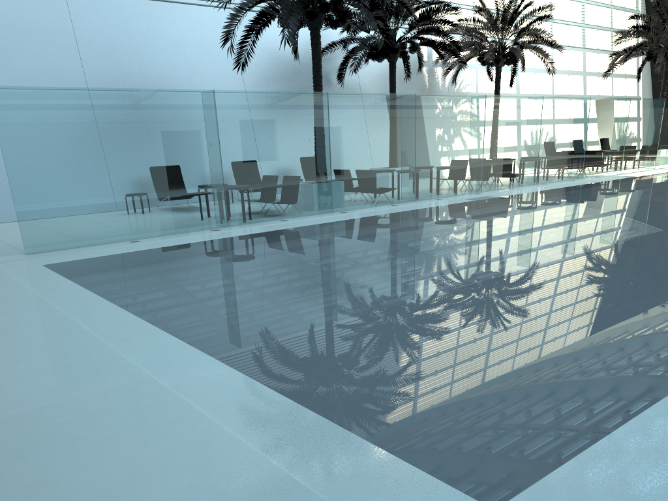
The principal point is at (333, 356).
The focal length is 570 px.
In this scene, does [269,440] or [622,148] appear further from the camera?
[622,148]

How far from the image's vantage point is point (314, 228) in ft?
38.2

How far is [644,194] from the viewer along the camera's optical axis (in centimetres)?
1495

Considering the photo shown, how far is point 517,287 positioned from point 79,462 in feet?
16.6

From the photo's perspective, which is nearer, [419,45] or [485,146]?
[485,146]

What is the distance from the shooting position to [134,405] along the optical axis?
3.85 meters

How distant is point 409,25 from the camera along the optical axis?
1910 cm

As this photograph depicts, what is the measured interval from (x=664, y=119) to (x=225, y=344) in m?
24.7

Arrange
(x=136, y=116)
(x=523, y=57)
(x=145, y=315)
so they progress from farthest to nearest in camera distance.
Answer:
(x=523, y=57) → (x=136, y=116) → (x=145, y=315)

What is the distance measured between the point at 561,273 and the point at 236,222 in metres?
7.28

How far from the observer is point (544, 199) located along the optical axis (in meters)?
14.9

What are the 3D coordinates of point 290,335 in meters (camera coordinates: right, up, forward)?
(-0.40, 0.19, 5.24)

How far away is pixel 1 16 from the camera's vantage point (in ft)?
47.2

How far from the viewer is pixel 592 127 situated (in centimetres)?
1981

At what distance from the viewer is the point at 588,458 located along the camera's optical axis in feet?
10.0

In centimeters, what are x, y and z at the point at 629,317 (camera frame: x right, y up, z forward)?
(277, 37, 533)

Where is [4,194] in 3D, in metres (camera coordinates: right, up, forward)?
(-8.45, 4.16, 14.58)

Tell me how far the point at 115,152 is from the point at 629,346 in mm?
9242

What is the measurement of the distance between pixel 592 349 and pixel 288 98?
983cm

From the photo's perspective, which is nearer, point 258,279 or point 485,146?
point 258,279

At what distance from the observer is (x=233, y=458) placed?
10.3 ft

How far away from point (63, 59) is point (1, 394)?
14712mm

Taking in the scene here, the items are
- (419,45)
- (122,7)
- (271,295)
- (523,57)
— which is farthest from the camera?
(523,57)
